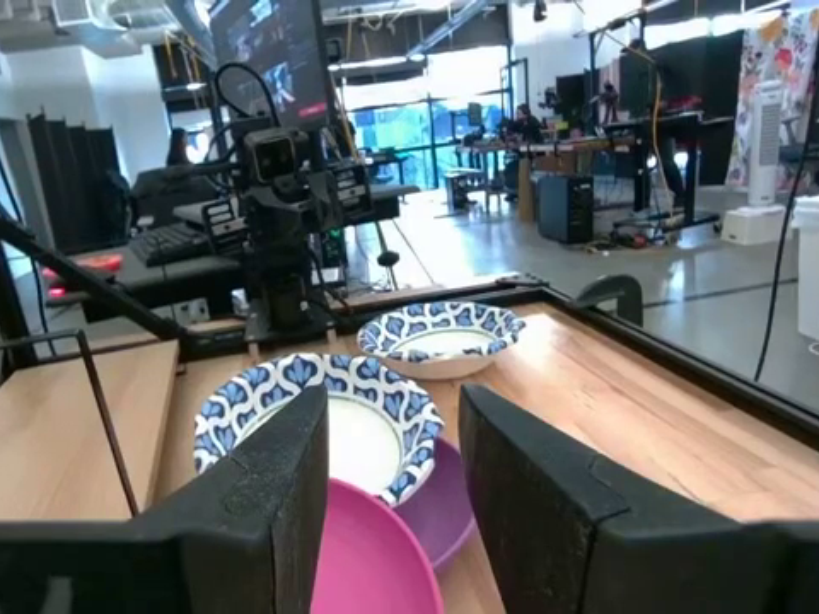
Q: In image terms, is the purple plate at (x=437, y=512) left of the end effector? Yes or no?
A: no
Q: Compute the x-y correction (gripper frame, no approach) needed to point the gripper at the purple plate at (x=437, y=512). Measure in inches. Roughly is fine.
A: right: 2 inches and down: 8 inches
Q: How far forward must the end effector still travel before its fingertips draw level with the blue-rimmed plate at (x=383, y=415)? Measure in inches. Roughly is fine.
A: about 12 inches
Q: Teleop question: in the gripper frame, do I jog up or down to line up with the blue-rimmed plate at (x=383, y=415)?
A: down
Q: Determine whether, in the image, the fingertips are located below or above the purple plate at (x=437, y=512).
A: above
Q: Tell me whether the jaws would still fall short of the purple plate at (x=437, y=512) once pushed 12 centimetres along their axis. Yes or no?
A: yes
